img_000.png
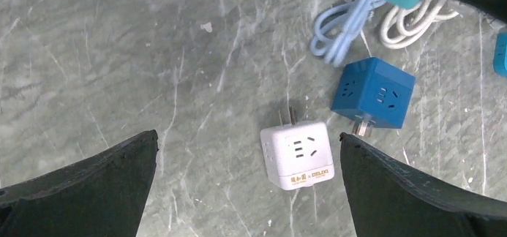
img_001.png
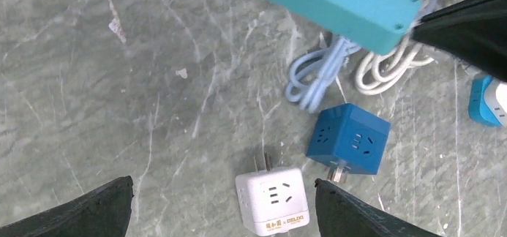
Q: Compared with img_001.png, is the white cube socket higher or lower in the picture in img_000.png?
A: higher
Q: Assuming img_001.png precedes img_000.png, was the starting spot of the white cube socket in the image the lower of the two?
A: yes
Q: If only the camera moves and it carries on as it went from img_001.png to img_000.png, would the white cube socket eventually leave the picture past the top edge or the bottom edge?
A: the top edge
